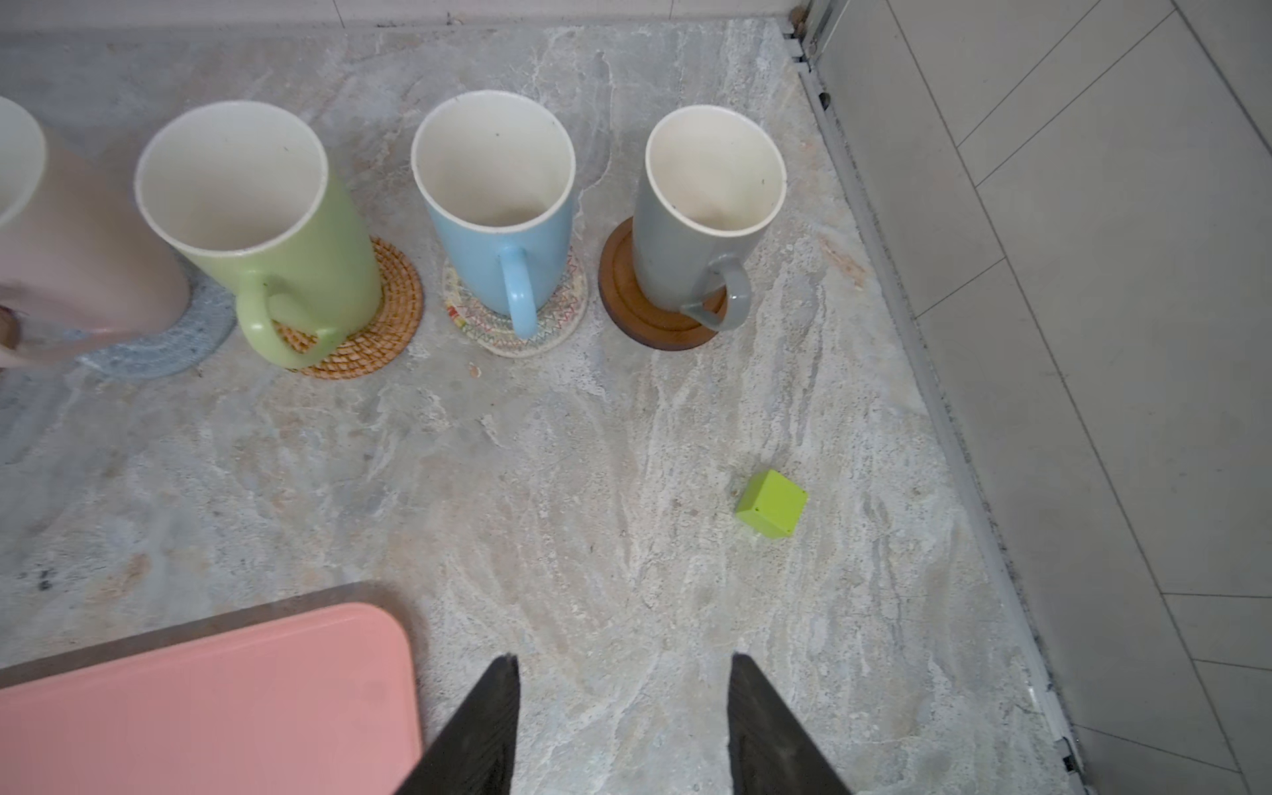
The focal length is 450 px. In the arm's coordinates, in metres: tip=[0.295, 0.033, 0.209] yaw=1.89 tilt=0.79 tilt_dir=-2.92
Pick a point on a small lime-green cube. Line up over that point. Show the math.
Small lime-green cube: at (772, 513)
Where the gripper would land: (588, 614)
Error right in the picture ≈ 0.115 m
Error up in the picture ≈ 0.057 m
Picture right, in the arm's axes = (cos(yaw), sin(yaw)) = (cos(1.89), sin(1.89)) = (-0.314, 0.949)
Picture up, in the arm's axes = (-sin(yaw), cos(yaw)) = (-0.949, -0.314)
Move = error right × picture right + error up × picture up = 0.115 × (-0.314, 0.949) + 0.057 × (-0.949, -0.314) = (-0.090, 0.091) m
Target = tip + move = (0.295, 0.033) + (-0.090, 0.091) = (0.205, 0.124) m
Length of the move = √((-0.090)² + 0.091²) = 0.128 m
Lined up before moving (within 0.02 m)? 0.128 ≥ 0.02, so no
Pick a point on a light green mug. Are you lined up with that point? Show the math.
Light green mug: at (295, 247)
Where the gripper would land: (588, 614)
Error right in the picture ≈ -0.148 m
Error up in the picture ≈ 0.160 m
Picture right, in the arm's axes = (cos(yaw), sin(yaw)) = (cos(1.89), sin(1.89)) = (-0.314, 0.949)
Picture up, in the arm's axes = (-sin(yaw), cos(yaw)) = (-0.949, -0.314)
Move = error right × picture right + error up × picture up = -0.148 × (-0.314, 0.949) + 0.160 × (-0.949, -0.314) = (-0.105, -0.191) m
Target = tip + move = (0.295, 0.033) + (-0.105, -0.191) = (0.190, -0.158) m
Length of the move = √((-0.105)² + (-0.191)²) = 0.218 m
Lined up (within 0.02 m)? 0.218 ≥ 0.02, so no
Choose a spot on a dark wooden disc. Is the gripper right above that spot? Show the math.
Dark wooden disc: at (632, 315)
Where the gripper would land: (588, 614)
Error right in the picture ≈ 0.026 m
Error up in the picture ≈ 0.191 m
Picture right, in the arm's axes = (cos(yaw), sin(yaw)) = (cos(1.89), sin(1.89)) = (-0.314, 0.949)
Picture up, in the arm's axes = (-sin(yaw), cos(yaw)) = (-0.949, -0.314)
Move = error right × picture right + error up × picture up = 0.026 × (-0.314, 0.949) + 0.191 × (-0.949, -0.314) = (-0.189, -0.035) m
Target = tip + move = (0.295, 0.033) + (-0.189, -0.035) = (0.106, -0.002) m
Length of the move = √((-0.189)² + (-0.035)²) = 0.192 m
Lined up (within 0.02 m)? 0.192 ≥ 0.02, so no
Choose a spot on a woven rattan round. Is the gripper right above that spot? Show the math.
Woven rattan round: at (387, 322)
Where the gripper would land: (588, 614)
Error right in the picture ≈ -0.144 m
Error up in the picture ≈ 0.176 m
Picture right, in the arm's axes = (cos(yaw), sin(yaw)) = (cos(1.89), sin(1.89)) = (-0.314, 0.949)
Picture up, in the arm's axes = (-sin(yaw), cos(yaw)) = (-0.949, -0.314)
Move = error right × picture right + error up × picture up = -0.144 × (-0.314, 0.949) + 0.176 × (-0.949, -0.314) = (-0.122, -0.192) m
Target = tip + move = (0.295, 0.033) + (-0.122, -0.192) = (0.173, -0.159) m
Length of the move = √((-0.122)² + (-0.192)²) = 0.227 m
Lined up (within 0.02 m)? 0.227 ≥ 0.02, so no
